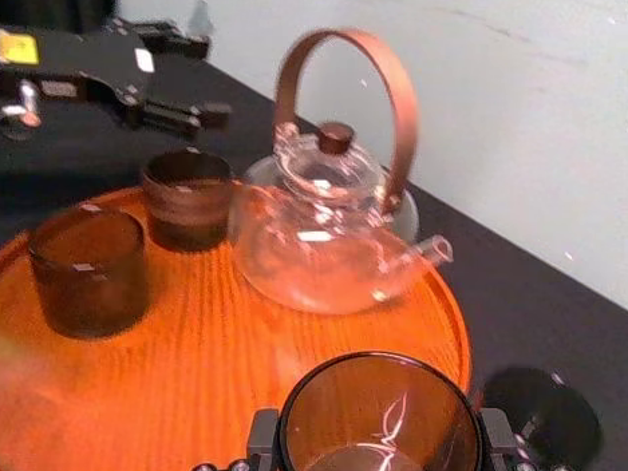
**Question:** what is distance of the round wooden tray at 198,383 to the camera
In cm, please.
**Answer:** 32.5 centimetres

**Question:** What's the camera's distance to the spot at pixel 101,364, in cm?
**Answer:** 32.9 centimetres

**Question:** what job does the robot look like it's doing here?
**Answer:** Handling cups for a tea set

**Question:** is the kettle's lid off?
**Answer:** No, it's on.

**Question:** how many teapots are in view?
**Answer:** There is one teapot.

